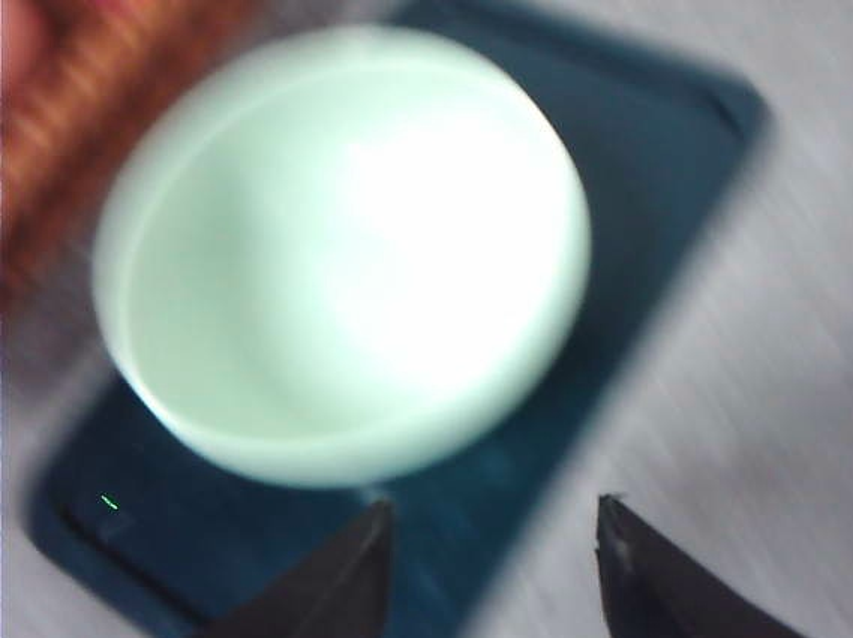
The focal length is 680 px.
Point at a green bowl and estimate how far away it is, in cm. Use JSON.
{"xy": [341, 258], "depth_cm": 24.2}
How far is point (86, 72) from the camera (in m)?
0.228
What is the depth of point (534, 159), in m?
0.186
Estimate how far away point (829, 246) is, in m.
0.226
